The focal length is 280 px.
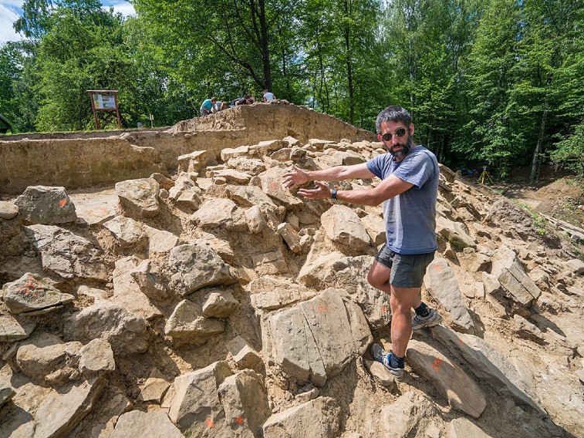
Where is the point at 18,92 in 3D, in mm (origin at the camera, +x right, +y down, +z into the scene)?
(-26500, -12232, 27801)

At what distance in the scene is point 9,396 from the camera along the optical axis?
5.85 ft

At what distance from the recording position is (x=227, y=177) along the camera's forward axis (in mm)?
4390

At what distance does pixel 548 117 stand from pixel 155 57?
2521 cm

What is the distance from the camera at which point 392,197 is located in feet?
6.59

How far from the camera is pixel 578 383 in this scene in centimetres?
280

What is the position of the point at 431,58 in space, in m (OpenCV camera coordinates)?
(10.74, -12.28, 21.19)

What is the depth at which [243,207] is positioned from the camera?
149 inches

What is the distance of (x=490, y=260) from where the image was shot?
4.08 m

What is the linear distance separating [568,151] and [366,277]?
1708 centimetres

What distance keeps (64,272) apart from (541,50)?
80.5 feet

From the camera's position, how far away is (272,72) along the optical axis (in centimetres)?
1560

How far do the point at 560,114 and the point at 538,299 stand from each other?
2088 cm

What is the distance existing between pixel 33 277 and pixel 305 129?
8309 mm

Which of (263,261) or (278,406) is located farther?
(263,261)

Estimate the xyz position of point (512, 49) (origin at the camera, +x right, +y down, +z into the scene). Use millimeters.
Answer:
(14533, -11133, 18030)

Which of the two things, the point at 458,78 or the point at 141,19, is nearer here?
the point at 141,19

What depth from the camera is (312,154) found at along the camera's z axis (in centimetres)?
604

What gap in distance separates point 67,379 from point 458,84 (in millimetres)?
28463

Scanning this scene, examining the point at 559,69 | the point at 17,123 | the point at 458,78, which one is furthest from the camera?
the point at 17,123

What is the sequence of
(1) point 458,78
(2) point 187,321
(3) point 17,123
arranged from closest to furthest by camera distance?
1. (2) point 187,321
2. (1) point 458,78
3. (3) point 17,123

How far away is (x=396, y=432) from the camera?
2.01 m

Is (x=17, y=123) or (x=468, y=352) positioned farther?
(x=17, y=123)
